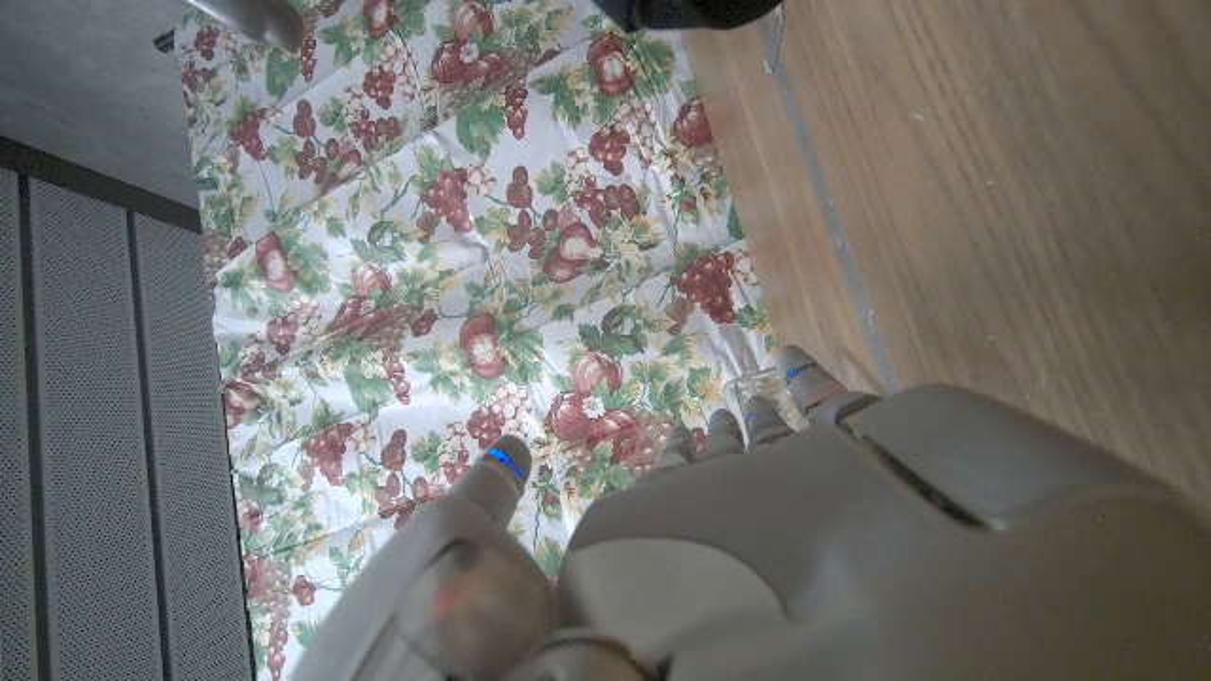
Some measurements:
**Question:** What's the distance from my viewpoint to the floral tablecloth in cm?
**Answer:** 64.7 cm

